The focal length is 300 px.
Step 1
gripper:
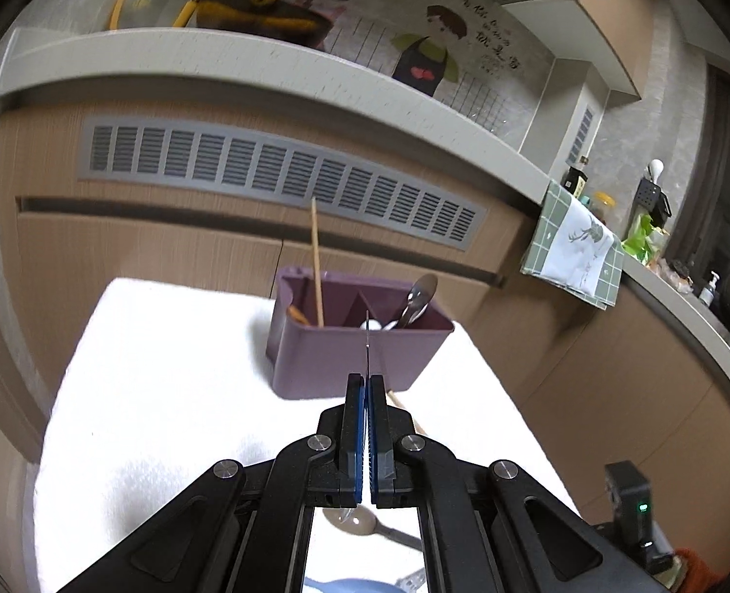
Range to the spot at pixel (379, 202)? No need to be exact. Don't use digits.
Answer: thirty-nine centimetres
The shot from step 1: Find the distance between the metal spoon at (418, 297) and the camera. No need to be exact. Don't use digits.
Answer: thirty-five centimetres
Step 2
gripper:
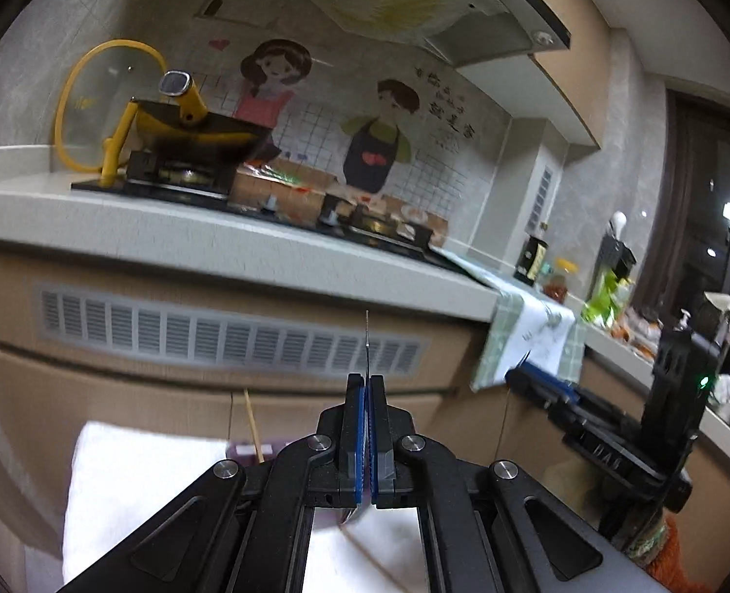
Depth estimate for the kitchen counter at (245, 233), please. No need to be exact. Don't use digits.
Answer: twenty-seven centimetres
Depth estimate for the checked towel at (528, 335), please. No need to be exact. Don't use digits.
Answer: fifty-six centimetres
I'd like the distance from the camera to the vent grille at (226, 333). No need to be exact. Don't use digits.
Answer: thirty-three centimetres
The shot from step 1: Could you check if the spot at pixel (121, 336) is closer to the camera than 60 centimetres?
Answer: yes
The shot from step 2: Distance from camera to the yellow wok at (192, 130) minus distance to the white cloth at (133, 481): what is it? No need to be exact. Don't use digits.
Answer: thirteen centimetres
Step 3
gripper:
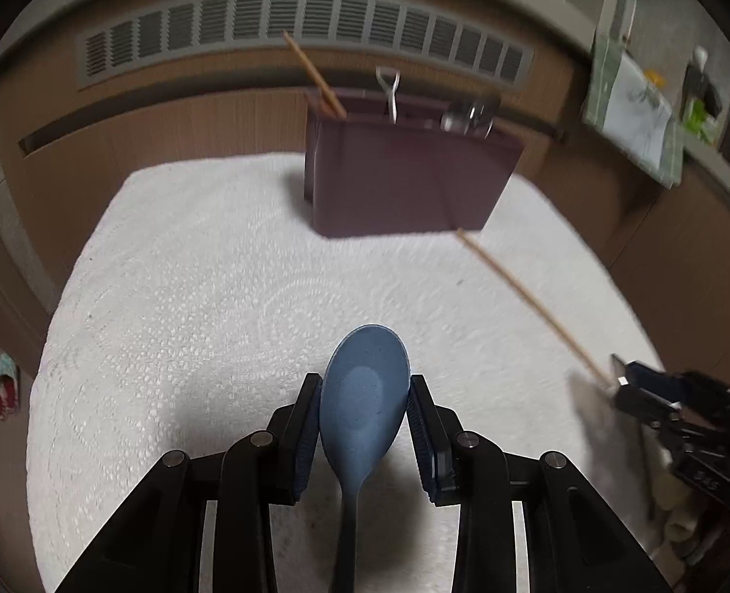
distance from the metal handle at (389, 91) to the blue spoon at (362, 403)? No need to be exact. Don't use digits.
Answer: twenty-five centimetres
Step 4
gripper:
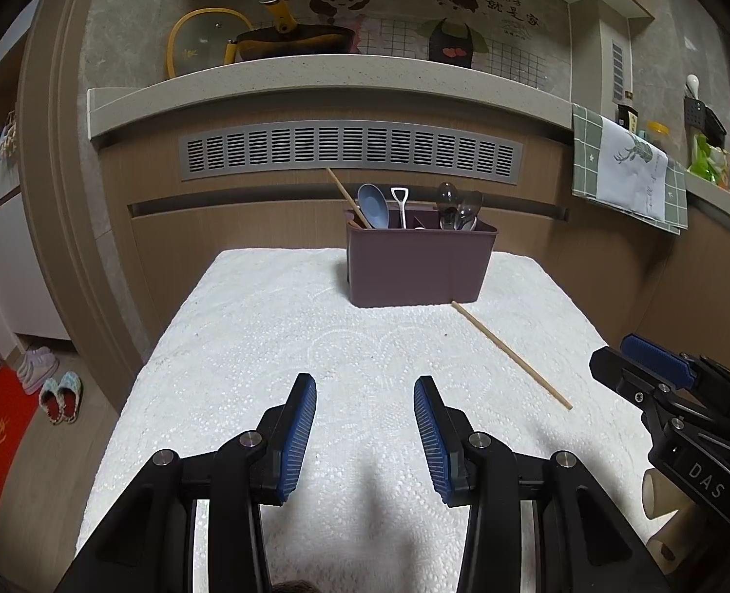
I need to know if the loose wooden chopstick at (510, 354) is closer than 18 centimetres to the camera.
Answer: no
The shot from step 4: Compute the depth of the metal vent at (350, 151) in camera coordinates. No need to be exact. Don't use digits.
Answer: forty-three centimetres
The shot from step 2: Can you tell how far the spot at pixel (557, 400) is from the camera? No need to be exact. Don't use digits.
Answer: sixteen centimetres
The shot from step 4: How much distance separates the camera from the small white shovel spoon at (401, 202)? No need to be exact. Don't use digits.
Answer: thirty-eight centimetres
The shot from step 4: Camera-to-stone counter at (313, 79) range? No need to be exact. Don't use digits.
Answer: thirty-four centimetres
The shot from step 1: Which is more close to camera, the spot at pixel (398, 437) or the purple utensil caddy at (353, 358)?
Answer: the spot at pixel (398, 437)
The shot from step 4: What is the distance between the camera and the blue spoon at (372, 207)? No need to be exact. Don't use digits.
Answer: thirty-seven centimetres
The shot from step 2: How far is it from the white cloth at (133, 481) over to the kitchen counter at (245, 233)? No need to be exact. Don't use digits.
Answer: thirty-five centimetres
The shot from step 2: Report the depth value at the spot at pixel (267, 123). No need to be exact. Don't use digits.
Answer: seventy-one centimetres
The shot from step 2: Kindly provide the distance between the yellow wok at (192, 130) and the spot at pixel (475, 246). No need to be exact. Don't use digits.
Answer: one hundred seven centimetres
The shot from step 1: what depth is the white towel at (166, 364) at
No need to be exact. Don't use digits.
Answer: twenty-six centimetres
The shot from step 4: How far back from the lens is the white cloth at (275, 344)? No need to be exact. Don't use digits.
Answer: thirty-one centimetres
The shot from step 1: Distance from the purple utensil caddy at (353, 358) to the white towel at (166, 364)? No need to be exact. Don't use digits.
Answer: twenty centimetres
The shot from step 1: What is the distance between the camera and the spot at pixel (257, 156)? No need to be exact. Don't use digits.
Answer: thirty centimetres
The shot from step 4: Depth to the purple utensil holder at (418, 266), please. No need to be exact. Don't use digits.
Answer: thirty-five centimetres
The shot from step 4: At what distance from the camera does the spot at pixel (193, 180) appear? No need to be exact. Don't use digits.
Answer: forty-two centimetres
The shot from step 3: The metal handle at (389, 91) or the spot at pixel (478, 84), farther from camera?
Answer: the spot at pixel (478, 84)
